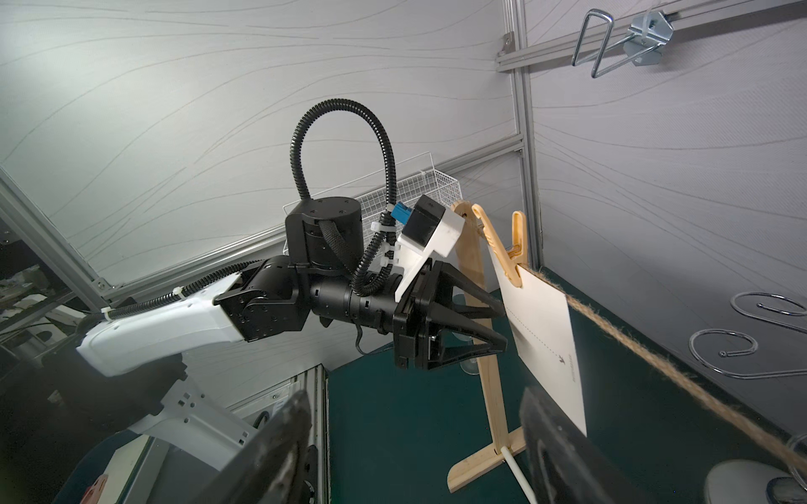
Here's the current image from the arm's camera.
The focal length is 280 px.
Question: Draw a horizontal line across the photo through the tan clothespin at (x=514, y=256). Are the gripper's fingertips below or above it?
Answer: below

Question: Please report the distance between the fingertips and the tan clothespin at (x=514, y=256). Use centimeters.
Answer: ~18.3 cm

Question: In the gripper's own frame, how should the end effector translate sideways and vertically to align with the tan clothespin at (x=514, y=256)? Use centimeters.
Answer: 8.7 cm right, 3.2 cm down

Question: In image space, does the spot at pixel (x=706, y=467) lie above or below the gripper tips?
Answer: below

